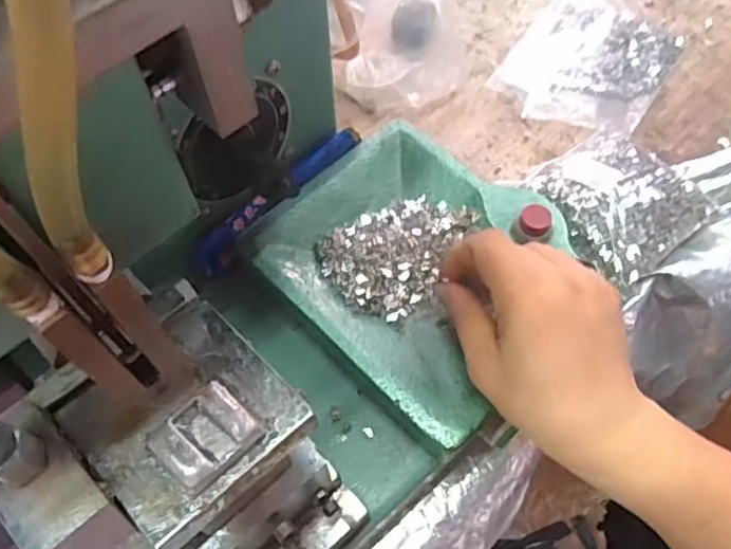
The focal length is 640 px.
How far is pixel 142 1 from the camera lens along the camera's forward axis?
0.452ft

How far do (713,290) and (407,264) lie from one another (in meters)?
0.25

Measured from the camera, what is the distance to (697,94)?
0.65 meters

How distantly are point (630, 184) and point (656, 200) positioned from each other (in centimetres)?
2.4

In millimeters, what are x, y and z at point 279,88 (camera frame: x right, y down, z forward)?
(-48, -103, 384)

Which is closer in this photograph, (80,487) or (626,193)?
(80,487)

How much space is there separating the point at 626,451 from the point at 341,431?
16.3 centimetres

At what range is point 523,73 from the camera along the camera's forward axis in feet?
2.05

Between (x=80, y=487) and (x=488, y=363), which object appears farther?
(x=488, y=363)

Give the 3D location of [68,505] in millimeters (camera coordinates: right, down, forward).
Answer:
(-104, 81, 217)

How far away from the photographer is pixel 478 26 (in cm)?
66.8

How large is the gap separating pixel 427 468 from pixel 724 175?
0.37 m

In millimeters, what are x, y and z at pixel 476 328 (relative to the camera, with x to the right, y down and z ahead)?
(61, 30, 347)

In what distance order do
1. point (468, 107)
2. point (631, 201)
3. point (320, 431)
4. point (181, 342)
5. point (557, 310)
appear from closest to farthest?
point (181, 342)
point (557, 310)
point (320, 431)
point (631, 201)
point (468, 107)

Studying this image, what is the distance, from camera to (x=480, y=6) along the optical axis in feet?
2.24

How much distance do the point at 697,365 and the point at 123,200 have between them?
545 mm

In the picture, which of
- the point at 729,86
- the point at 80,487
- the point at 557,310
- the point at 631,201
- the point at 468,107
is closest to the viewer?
the point at 80,487

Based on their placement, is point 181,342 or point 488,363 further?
point 488,363

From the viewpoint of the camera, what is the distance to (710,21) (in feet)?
2.33

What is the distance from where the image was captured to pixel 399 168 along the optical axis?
46.6 cm

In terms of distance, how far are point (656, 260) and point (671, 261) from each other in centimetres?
2.9

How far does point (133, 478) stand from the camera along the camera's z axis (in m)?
0.23

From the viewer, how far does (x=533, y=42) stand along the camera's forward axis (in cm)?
66.1
